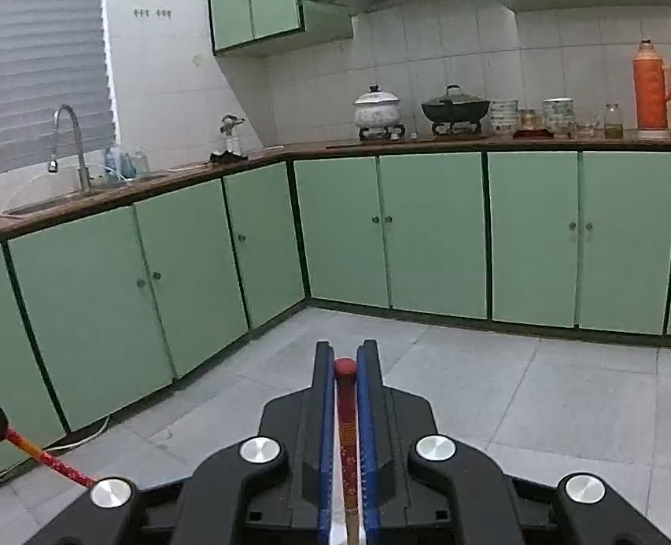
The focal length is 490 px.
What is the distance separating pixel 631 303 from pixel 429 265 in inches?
32.95

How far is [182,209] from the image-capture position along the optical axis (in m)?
1.70

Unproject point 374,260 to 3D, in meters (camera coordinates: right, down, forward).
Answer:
(0.169, -0.051, 2.119)

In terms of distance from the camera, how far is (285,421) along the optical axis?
0.09m

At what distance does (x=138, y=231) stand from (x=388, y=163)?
1003mm

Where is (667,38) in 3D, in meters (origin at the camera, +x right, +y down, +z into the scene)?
(1.423, -0.966, 1.522)

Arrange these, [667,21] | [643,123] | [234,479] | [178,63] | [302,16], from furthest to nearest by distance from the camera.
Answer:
1. [178,63]
2. [302,16]
3. [667,21]
4. [643,123]
5. [234,479]

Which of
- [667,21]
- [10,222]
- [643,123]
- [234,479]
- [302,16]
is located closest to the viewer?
[234,479]

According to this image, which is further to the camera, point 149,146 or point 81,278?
point 149,146

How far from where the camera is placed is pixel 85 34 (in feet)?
5.70

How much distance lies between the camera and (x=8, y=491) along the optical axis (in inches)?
45.14

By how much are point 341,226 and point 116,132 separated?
3.660ft

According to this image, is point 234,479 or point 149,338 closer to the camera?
point 234,479

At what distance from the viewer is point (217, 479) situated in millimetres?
71

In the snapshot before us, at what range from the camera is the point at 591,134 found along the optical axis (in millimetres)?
1524

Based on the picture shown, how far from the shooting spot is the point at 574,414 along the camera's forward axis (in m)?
1.31

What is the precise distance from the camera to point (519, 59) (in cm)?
193.5

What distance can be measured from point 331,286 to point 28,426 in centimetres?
148.7

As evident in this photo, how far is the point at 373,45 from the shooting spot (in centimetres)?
230.2

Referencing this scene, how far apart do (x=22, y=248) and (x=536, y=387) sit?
1677mm

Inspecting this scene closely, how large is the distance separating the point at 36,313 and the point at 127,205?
1.551ft

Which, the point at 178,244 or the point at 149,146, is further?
the point at 149,146

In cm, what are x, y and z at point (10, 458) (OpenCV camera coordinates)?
(-102.9, 61.8, 120.5)
